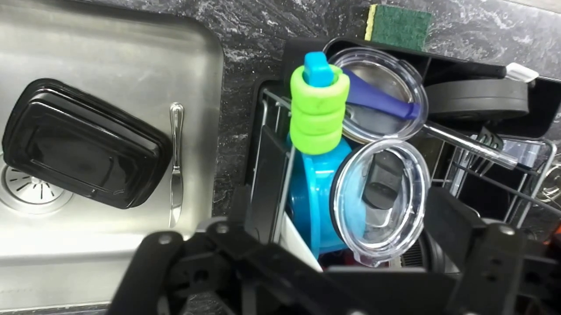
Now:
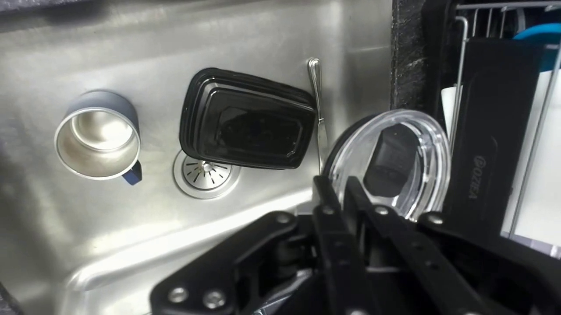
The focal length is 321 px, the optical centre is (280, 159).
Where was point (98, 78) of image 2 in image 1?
out of view
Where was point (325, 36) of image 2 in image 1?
[193, 86]
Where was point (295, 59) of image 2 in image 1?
[156, 98]
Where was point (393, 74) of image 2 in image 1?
[217, 140]
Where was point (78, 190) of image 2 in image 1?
out of view
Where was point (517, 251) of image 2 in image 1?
on the gripper
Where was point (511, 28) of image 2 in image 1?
hidden
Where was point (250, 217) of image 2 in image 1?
[73, 247]
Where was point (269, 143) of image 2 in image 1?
[94, 173]
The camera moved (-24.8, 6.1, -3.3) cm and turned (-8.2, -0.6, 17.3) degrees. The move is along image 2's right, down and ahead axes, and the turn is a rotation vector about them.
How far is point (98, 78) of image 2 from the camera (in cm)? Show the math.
In image 1: out of view, so can't triangulate
Estimated depth ≈ 44.1 cm
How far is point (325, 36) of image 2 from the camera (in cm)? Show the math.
In image 1: (193, 86)
Lens distortion: small
With the camera's turn undone = (193, 86) rotated by (8.2, 0.6, -17.3) degrees = (168, 67)
Disparity in x = 168 - 325 = -157 px
Pixels from centre = 168 - 280 = -112 px
Depth = (focal length · move right - pixels from centre · move ahead) / disparity = (321 · (-24.8) - (-112) · (-3.3)) / (-157) = (-7960.8 - 369.6) / (-157) = -8330.4 / (-157) = 53.1 cm
